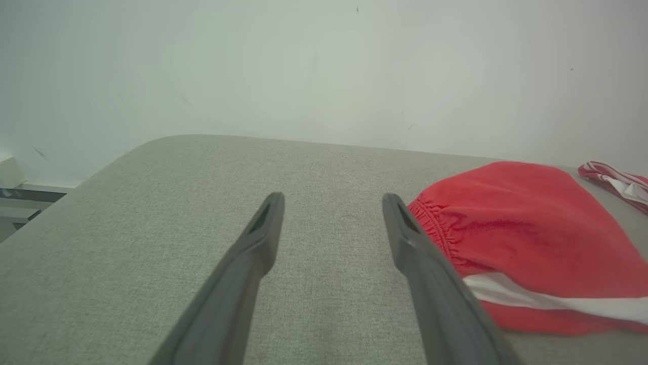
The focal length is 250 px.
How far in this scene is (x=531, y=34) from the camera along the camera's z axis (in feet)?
1.80

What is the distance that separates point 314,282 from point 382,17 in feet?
1.91

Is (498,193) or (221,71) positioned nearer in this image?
(498,193)

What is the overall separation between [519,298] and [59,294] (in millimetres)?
382

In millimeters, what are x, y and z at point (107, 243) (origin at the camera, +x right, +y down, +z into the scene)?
(-213, 49, 231)

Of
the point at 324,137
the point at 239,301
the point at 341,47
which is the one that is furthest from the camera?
the point at 324,137

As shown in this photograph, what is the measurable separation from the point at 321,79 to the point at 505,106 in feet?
1.62

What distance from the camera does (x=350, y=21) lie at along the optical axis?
0.53 metres

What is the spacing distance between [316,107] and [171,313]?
0.55 m

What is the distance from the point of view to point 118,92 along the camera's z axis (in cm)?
59.2

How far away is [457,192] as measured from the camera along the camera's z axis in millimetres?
221

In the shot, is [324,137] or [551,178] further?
[324,137]

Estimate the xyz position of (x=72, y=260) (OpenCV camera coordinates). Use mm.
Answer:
(-233, 62, 213)

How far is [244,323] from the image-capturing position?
6.7 centimetres

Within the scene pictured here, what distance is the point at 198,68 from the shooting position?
57.2cm

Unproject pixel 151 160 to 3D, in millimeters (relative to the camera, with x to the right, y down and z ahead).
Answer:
(-270, -51, 375)

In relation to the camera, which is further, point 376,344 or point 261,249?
point 376,344

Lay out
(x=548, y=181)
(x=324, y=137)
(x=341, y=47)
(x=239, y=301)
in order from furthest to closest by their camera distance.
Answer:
(x=324, y=137)
(x=341, y=47)
(x=548, y=181)
(x=239, y=301)

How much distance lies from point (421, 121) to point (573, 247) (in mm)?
513

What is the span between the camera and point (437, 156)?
1.533 ft

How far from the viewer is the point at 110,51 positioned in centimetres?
54.5

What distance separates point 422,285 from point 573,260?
0.23m

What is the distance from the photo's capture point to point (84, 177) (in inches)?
27.73
